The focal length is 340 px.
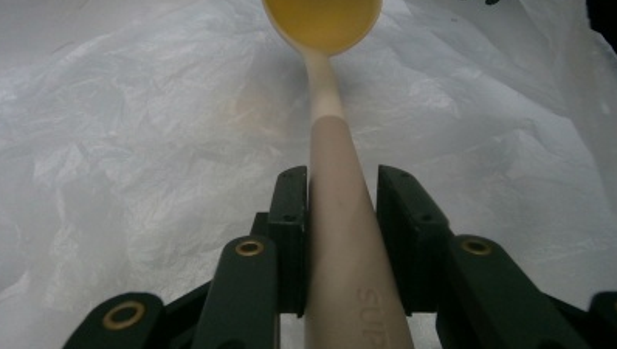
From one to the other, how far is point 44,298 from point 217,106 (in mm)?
143

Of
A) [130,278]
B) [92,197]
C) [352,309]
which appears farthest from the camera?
[92,197]

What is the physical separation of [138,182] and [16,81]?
12.6cm

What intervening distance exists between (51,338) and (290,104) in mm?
182

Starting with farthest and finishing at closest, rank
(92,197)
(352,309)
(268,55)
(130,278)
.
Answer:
(268,55) → (92,197) → (130,278) → (352,309)

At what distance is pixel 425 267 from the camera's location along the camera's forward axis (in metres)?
0.07

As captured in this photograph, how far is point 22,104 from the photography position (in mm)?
207

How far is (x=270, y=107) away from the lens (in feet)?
0.78

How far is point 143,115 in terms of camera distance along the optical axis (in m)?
0.21

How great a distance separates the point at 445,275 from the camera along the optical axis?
2.78 inches

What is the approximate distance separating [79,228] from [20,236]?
24 mm

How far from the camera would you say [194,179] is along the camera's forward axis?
189 mm

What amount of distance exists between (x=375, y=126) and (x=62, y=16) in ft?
0.90

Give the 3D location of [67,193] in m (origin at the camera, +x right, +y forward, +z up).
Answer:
(-0.125, 0.173, -0.010)

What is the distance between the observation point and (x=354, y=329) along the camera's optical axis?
0.196 feet

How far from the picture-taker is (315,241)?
84 millimetres

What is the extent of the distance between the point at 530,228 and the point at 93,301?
233 mm

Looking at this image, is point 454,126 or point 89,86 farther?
point 454,126

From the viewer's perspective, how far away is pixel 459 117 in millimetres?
262

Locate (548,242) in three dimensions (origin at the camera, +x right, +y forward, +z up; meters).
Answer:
(0.139, 0.194, -0.040)

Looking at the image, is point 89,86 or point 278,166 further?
point 89,86

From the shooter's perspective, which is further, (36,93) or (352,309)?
(36,93)

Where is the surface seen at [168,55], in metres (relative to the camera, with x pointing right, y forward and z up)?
(-0.109, 0.259, 0.093)
